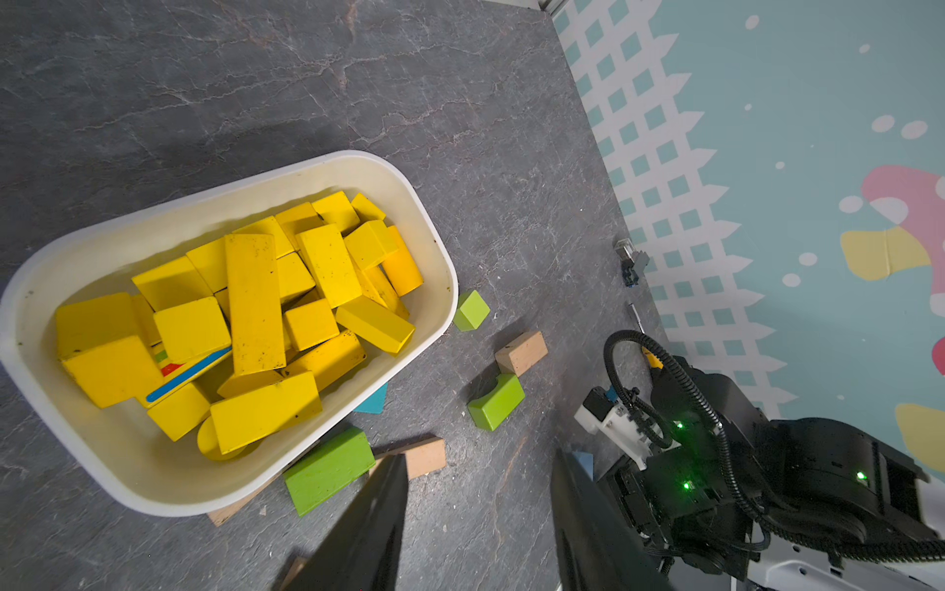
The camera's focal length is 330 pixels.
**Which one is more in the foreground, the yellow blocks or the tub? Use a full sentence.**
Of the yellow blocks and the tub, the lower depth value goes to the tub.

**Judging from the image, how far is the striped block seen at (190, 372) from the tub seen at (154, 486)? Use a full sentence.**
A string stretched from the striped block to the tub would measure 62 millimetres.

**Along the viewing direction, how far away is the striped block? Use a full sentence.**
In camera coordinates, the striped block has a depth of 215 millimetres.

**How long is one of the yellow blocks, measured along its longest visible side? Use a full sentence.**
Judging from the image, one of the yellow blocks is about 91 millimetres long.

